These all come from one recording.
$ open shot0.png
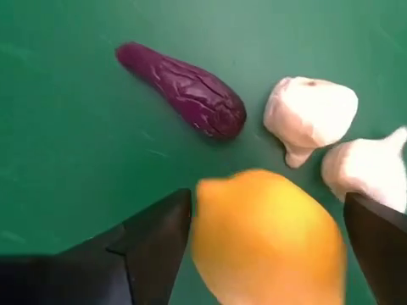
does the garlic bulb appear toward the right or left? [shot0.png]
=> Right
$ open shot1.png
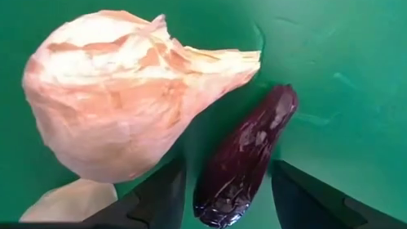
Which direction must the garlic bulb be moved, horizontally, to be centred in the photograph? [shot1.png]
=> Right
